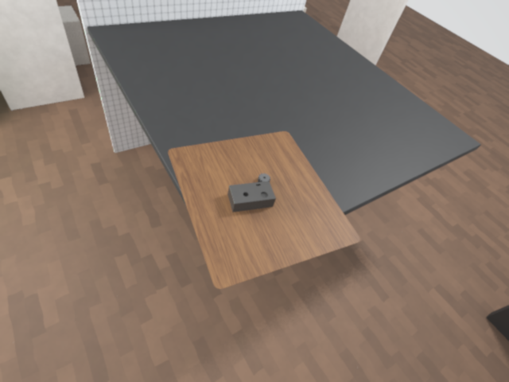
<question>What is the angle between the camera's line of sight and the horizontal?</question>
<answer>Around 50 deg</answer>
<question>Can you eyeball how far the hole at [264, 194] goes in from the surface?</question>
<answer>Around 0.006 m</answer>
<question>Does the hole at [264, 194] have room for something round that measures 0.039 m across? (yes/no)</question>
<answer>No</answer>
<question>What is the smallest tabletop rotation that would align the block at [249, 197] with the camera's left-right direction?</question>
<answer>Around 16 deg</answer>
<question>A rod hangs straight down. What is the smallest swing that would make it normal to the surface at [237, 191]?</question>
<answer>Around 0 deg</answer>
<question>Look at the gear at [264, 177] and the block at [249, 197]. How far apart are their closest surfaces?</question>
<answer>Around 0.014 m</answer>
